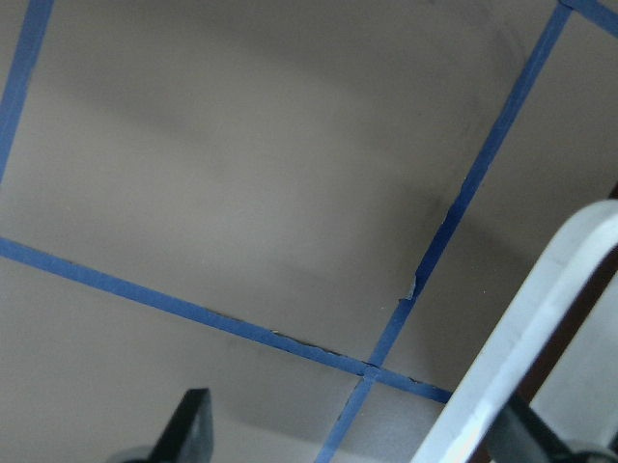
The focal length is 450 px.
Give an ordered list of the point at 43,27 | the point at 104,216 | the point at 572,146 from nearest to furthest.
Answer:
the point at 43,27, the point at 104,216, the point at 572,146

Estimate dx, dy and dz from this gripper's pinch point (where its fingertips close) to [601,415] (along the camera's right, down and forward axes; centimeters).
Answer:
(10.9, 1.8, 2.5)

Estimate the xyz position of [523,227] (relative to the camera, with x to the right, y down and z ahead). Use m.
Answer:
(0.129, -0.001, 0.276)

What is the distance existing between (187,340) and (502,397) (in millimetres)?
190

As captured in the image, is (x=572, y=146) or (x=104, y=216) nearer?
(x=104, y=216)

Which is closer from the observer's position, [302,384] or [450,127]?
[450,127]

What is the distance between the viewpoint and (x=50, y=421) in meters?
0.270

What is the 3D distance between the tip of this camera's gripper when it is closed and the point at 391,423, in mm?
169

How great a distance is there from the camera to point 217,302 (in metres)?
0.263

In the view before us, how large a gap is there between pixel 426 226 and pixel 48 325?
0.740 feet

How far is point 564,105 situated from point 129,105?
0.240m

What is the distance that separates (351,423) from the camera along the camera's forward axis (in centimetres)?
30.1

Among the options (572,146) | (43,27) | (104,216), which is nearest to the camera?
(43,27)

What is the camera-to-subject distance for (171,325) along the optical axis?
0.864 ft

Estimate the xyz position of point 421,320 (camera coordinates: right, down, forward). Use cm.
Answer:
(6.8, 5.9, 28.5)

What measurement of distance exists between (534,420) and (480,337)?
0.601ft

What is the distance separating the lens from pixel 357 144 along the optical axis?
0.812 feet

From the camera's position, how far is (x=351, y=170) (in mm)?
251

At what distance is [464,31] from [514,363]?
0.183 meters

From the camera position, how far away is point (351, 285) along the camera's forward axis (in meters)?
0.272

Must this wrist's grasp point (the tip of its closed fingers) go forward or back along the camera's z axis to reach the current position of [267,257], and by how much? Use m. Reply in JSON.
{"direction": "forward", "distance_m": 0.100}

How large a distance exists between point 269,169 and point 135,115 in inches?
2.89

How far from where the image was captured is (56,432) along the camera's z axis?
27.3 cm

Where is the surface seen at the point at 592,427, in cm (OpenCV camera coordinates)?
(11.6, 8.3, 18.5)

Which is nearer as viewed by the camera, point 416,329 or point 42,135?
point 42,135

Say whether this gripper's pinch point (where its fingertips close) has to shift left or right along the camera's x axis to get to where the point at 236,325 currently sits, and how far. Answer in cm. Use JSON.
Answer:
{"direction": "left", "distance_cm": 5.8}

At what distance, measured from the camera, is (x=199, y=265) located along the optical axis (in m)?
0.255
